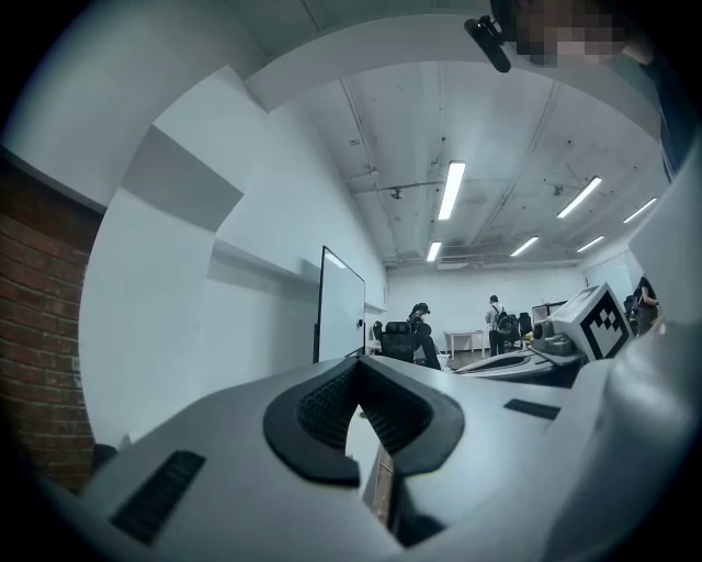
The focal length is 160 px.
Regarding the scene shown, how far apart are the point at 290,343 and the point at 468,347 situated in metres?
5.292

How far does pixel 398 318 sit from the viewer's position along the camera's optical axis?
16.347ft

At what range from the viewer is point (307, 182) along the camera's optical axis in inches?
50.44

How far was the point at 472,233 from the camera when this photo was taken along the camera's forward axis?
378.7 cm

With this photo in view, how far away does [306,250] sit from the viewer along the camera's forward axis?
124.0 centimetres

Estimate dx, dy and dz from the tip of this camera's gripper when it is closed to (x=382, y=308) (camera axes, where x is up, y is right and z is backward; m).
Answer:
(-0.783, 0.813, -4.322)

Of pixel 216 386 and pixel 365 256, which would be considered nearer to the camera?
pixel 216 386

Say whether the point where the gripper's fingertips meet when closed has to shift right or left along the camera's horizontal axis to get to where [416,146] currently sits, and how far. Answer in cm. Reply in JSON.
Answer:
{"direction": "right", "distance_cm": 83.2}

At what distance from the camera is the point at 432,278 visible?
5102 millimetres

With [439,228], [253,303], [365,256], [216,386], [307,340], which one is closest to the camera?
[216,386]

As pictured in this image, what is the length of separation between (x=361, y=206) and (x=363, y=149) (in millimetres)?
1169

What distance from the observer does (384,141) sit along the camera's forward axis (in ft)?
5.659

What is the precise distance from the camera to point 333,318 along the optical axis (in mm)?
1286

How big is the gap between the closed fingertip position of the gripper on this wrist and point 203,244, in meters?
0.720

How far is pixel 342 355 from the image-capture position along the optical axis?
55.26 inches

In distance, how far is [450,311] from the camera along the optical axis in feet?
15.186

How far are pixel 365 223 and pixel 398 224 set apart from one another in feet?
2.760

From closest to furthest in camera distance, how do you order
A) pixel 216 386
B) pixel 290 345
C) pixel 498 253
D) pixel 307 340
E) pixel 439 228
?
pixel 216 386
pixel 290 345
pixel 307 340
pixel 439 228
pixel 498 253

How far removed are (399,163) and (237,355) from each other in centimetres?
276.2

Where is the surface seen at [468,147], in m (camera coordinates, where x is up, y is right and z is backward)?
(1.844, 1.644, -1.685)

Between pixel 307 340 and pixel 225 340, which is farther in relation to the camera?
pixel 307 340

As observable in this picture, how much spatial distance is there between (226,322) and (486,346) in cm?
590.9

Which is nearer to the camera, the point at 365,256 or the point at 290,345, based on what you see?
the point at 290,345

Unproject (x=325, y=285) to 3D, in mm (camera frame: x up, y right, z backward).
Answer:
(-55, -195, -1189)

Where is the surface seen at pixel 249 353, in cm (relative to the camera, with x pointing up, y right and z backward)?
(-45.1, -60.9, -84.6)

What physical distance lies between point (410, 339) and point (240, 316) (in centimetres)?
212.8

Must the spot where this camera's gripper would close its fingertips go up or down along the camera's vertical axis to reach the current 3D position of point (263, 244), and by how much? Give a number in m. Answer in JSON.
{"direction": "up", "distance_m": 0.240}
